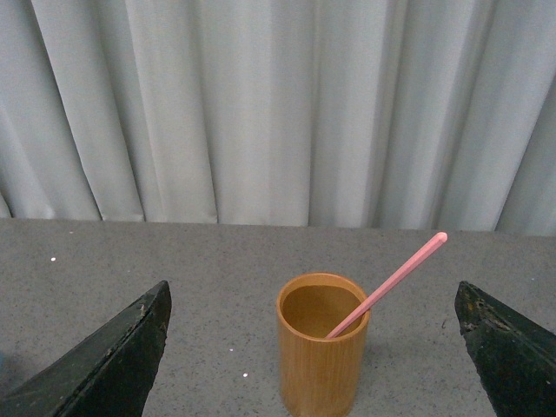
Give me the side offset to the tan bamboo-look cylindrical holder @ (321, 374), measured from the fingertips. (Unit: centimetres) No need to be exact. Digits only. Use signs: + is right.
3
how about the tan bamboo-look cylindrical holder @ (321, 374), up or down from the tool axis in the gripper cam?
down
tcp to the tan bamboo-look cylindrical holder @ (321, 374) along the approach axis, how far
(Unit: centimetres) No need to be exact. Digits only.
11
Relative to the gripper, how far over to the left or right is the thin pink chopstick @ (393, 280) (centimetres)? No need to be exact. Digits only. Count right as positive.
8
remaining gripper advance to the thin pink chopstick @ (393, 280) (centimetres)? No need to be exact. Digits only.
13
